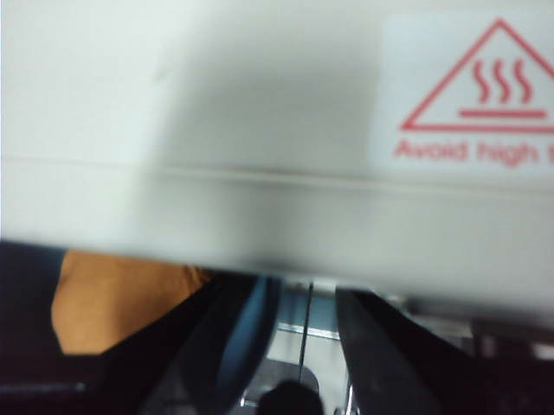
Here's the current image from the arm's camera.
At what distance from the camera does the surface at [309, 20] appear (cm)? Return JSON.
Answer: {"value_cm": 6.2}
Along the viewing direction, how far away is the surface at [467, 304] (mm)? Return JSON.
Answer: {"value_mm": 62}
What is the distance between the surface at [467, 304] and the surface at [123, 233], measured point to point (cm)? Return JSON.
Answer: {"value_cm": 6.1}
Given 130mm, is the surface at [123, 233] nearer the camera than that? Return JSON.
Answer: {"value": true}
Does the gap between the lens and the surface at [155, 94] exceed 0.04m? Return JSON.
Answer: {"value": true}
